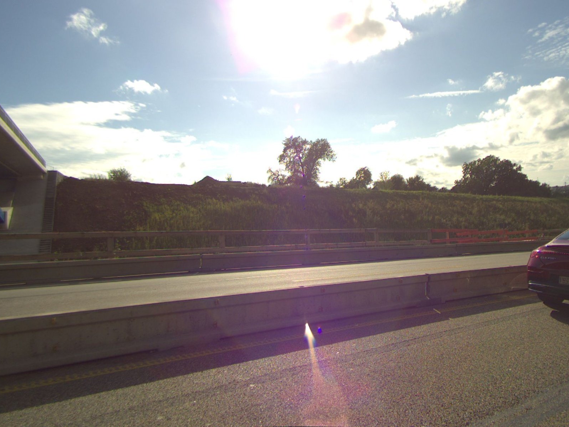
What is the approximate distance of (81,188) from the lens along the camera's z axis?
43.1 meters

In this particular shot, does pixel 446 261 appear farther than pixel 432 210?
No

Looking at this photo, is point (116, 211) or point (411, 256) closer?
point (411, 256)

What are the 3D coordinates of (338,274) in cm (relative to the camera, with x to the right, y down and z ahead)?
(136, 148, 873)

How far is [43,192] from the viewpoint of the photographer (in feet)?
133

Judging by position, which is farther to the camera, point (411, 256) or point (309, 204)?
point (309, 204)

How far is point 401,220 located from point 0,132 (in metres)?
50.9

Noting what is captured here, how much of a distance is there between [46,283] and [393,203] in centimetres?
5872

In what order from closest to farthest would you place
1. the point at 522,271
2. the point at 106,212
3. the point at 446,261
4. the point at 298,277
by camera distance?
the point at 522,271
the point at 298,277
the point at 446,261
the point at 106,212

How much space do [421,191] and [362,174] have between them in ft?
41.9

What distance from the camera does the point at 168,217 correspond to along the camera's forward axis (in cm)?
4196

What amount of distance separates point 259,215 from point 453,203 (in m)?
44.8

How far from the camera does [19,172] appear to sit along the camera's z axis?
1636 inches

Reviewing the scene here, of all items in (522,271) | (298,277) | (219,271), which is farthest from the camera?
(219,271)

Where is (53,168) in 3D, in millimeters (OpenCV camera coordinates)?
(-28306, -5286, 44915)

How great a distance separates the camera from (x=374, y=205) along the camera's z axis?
59.6 metres

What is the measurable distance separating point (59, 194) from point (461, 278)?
44.6 m

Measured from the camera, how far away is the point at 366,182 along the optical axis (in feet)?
251

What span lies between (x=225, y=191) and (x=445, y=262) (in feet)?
139

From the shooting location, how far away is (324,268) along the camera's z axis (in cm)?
1044

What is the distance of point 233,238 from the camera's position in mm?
41170

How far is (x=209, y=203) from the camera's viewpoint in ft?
152

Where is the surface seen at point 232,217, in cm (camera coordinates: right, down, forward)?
(-667, 51, 4533)
